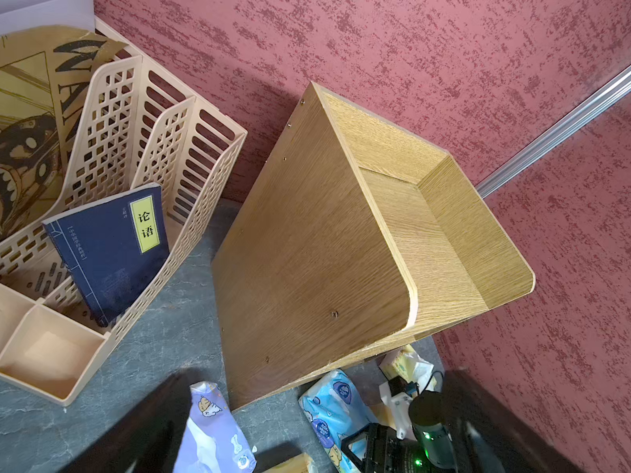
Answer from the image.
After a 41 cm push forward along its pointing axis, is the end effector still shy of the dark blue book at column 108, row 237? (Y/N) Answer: N.
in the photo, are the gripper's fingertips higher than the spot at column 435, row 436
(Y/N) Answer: Y.
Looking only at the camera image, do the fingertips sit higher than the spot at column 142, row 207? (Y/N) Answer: N.
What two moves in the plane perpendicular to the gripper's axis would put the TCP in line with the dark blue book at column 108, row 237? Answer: Left: 28.1 cm / down: 7.7 cm.
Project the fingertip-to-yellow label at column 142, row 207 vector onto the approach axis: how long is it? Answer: Around 29.4 cm.
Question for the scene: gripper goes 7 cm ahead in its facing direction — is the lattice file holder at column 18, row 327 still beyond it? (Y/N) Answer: Y.
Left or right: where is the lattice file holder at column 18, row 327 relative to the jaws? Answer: Left.
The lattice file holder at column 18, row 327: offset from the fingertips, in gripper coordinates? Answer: Left: 33.9 cm / down: 13.7 cm / forward: 16.2 cm.
